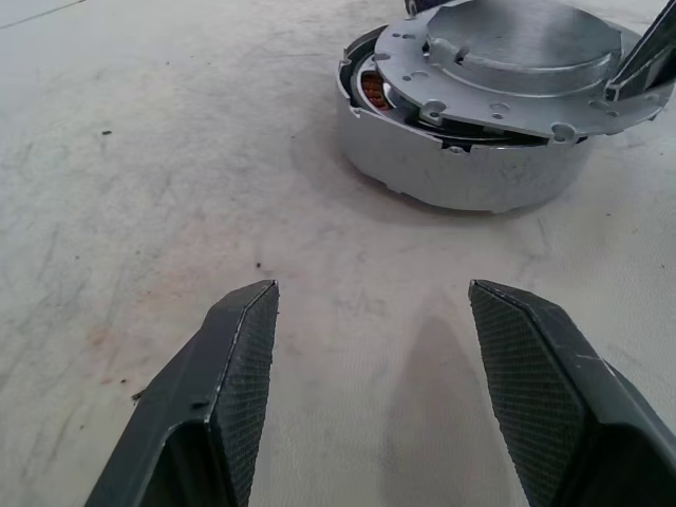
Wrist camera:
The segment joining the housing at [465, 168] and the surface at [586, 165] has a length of 5.2 cm.
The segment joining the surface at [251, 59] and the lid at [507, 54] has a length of 10.7 cm.
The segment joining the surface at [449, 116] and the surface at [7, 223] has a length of 13.0 cm.
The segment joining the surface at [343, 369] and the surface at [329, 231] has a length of 4.5 cm.
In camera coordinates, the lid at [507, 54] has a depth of 12.4 cm.
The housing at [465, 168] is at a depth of 10.7 cm.
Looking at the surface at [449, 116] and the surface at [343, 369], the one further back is the surface at [449, 116].
